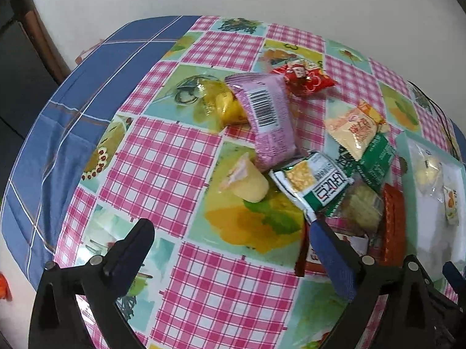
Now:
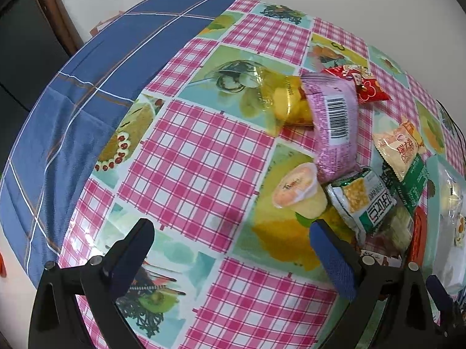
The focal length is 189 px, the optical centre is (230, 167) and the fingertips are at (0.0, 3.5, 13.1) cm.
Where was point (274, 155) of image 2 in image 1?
[222, 151]
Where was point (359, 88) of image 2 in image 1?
[303, 81]
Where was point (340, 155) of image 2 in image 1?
[273, 140]
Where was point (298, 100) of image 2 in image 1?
[232, 101]
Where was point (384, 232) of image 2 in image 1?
[345, 212]
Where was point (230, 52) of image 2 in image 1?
[187, 70]
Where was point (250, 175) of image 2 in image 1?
[200, 170]
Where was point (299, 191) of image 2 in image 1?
[233, 175]
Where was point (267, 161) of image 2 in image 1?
[215, 157]
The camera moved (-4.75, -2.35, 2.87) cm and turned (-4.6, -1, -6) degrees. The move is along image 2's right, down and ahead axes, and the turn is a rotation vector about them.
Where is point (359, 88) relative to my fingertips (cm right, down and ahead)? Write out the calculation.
Match in image 1: (303, 81)
Lens distortion: too large to triangulate
Depth by eye ~ 18.0 cm
Right of the camera ~ 16.1 cm
Down from the camera ~ -9.8 cm
Offset = (right, down, depth) - fingertips = (16.1, -9.8, 18.0) - (0.0, 3.5, 13.1) = (16.1, -13.3, 4.9) cm
Between the fingers? no
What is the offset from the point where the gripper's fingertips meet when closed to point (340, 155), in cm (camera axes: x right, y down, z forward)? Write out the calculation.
Match in image 1: (273, 140)
Lens distortion: too large to triangulate
Depth by eye ~ 14.0 cm
Right of the camera ~ 9.3 cm
Down from the camera ~ -1.0 cm
Offset = (right, down, depth) - fingertips = (9.3, -1.0, 14.0) - (0.0, 3.5, 13.1) = (9.3, -4.5, 0.9) cm
Between the fingers? no
